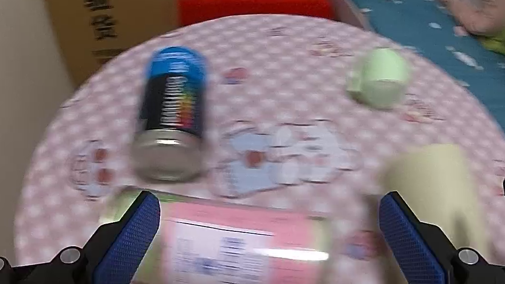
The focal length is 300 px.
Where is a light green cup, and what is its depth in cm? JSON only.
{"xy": [380, 77], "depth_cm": 29.9}
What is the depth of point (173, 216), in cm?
15.2
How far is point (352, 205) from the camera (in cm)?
23.9
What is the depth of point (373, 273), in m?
0.196
